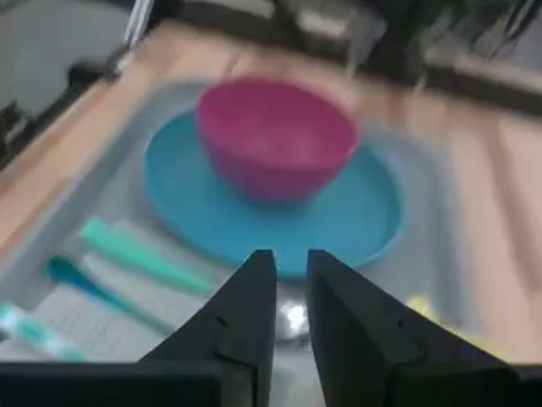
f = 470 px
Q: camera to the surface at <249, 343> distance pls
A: ~65 mm
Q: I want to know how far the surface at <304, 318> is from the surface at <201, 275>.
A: ~86 mm
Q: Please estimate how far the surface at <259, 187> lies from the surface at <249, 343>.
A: ~332 mm
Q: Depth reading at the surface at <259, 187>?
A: ~395 mm
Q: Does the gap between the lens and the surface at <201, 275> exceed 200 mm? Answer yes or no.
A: Yes
